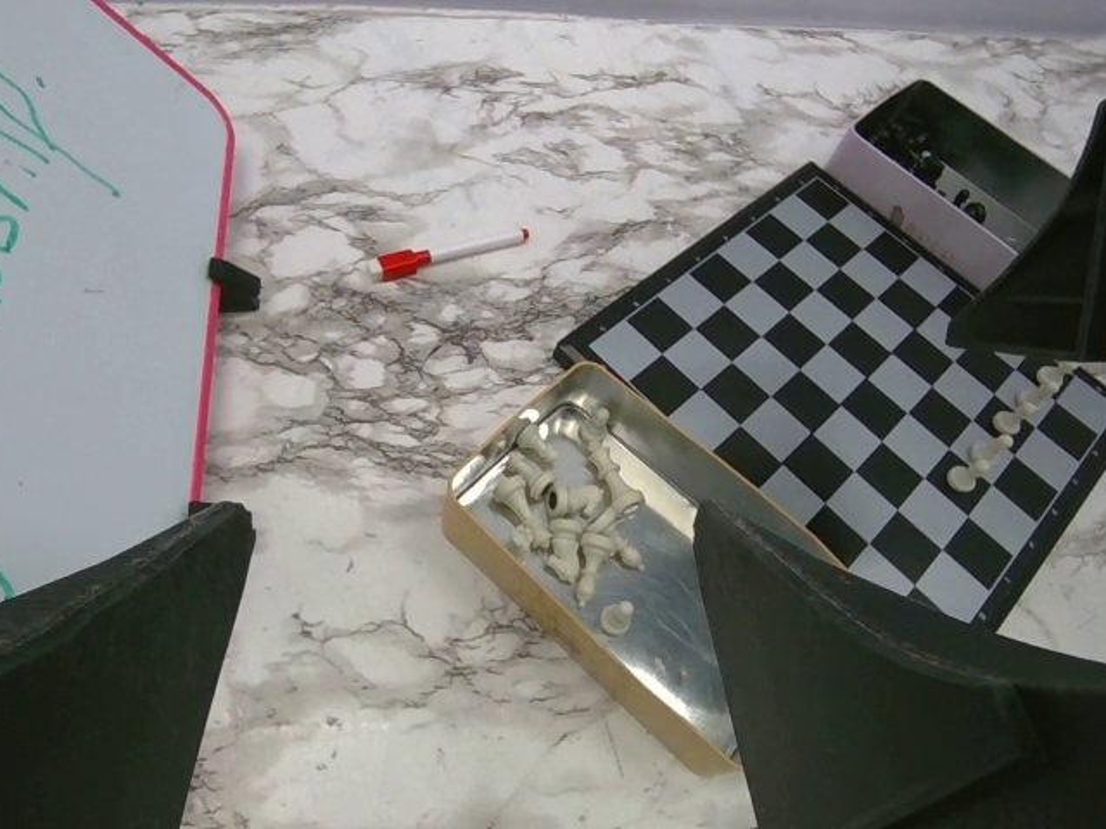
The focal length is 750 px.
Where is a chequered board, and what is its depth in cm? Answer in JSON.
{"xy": [776, 337], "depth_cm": 47.7}
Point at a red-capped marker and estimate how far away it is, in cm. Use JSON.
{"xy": [400, 263], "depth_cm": 46.9}
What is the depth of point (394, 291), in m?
0.472
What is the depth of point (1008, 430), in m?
0.462
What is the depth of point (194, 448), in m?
0.376
